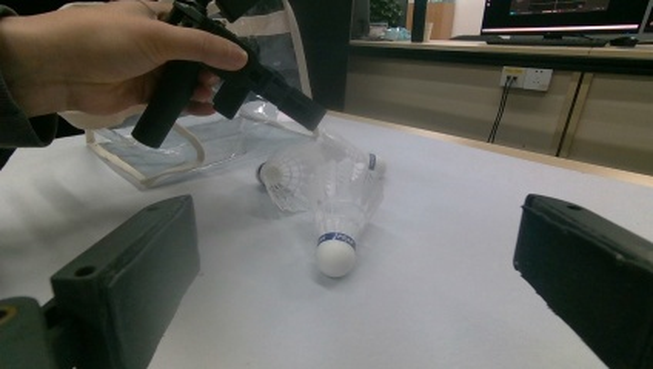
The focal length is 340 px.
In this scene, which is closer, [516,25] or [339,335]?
[339,335]

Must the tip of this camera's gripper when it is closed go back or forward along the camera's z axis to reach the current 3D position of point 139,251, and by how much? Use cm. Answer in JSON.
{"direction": "back", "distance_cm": 4.9}

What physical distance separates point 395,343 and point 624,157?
1.565 metres

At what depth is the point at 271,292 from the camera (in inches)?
8.24

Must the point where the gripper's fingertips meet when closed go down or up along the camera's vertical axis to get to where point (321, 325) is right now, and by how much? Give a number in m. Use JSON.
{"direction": "down", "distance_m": 0.072}

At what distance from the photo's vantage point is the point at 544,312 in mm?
193

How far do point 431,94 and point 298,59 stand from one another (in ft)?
4.564

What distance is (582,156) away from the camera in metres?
1.348

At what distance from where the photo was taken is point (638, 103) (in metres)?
1.195

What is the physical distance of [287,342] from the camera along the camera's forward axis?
0.177 metres

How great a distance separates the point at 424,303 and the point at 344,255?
2.19 inches

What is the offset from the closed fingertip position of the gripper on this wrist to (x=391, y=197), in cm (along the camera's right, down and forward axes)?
(5.5, 0.7, 21.3)

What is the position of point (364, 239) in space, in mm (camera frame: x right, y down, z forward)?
(30, 43, 262)

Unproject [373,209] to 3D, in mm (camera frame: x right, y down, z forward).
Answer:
(36, 19, 251)

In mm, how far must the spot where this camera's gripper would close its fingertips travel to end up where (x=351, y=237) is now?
116

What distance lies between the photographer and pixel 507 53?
1.388 m

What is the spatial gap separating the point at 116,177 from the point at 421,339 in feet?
1.162

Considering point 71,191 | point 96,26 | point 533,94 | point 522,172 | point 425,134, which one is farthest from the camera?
point 533,94

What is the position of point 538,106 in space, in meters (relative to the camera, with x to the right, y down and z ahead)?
(0.887, -0.323, 1.388)

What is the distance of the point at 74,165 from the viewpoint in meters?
0.406

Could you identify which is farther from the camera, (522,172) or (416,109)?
(416,109)

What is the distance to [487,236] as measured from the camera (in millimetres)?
265

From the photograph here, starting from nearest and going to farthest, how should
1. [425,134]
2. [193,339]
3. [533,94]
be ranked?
[193,339] < [425,134] < [533,94]

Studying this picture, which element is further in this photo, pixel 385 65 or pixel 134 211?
pixel 385 65

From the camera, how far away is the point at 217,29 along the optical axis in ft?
0.768

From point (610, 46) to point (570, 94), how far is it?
224 mm

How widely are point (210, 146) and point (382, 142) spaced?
23.9 cm
